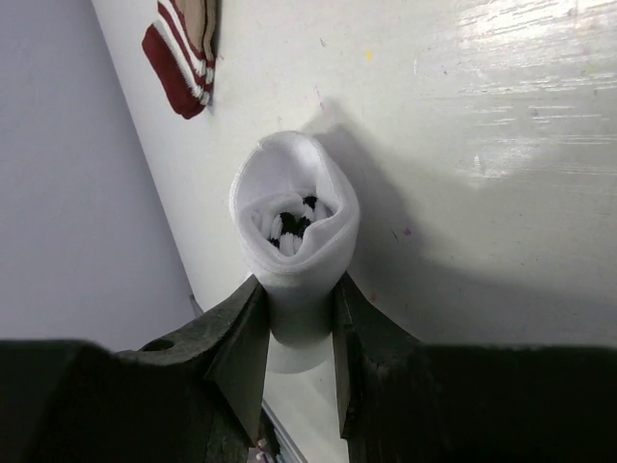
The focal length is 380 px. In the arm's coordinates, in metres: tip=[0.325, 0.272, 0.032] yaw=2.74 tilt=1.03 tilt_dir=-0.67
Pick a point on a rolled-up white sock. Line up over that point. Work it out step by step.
Rolled-up white sock: pixel (294, 217)
Spot straight below the gripper: (347, 257)
Gap right in the image ≈ 0.000 m
Gap up in the image ≈ 0.028 m
Image right, in the arm's axes = (cos(yaw), sin(yaw)) = (cos(2.74), sin(2.74)) = (-0.920, 0.391)
Image up, in the arm's axes = (-sin(yaw), cos(yaw)) = (-0.391, -0.920)
Move = gap right × image right + gap up × image up = 0.000 × (-0.920, 0.391) + 0.028 × (-0.391, -0.920) = (-0.011, -0.026) m
Target = tip + move = (0.325, 0.272) + (-0.011, -0.026) = (0.314, 0.246) m
Distance to move = √((-0.011)² + (-0.026)²) = 0.028 m
Lined up before the move (within 0.02 m)? 0.028 ≥ 0.02, so no
